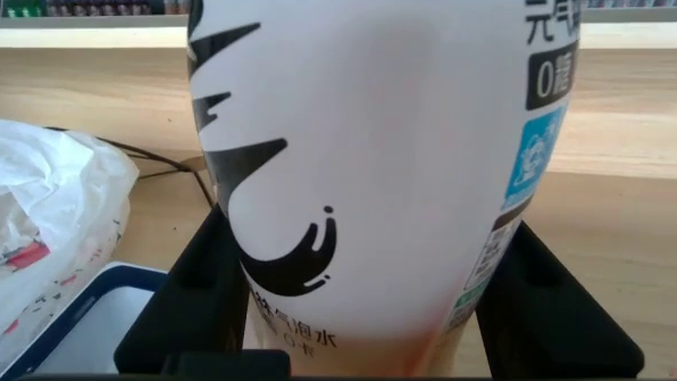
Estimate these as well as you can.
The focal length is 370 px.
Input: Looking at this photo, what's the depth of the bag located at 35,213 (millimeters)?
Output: 354mm
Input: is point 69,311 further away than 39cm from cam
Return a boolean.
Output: false
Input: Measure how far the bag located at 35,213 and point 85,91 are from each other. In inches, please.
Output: 8.3in
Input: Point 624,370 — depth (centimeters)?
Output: 6.4cm
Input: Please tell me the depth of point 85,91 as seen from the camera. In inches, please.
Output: 19.3in
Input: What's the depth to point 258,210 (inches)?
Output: 2.7in
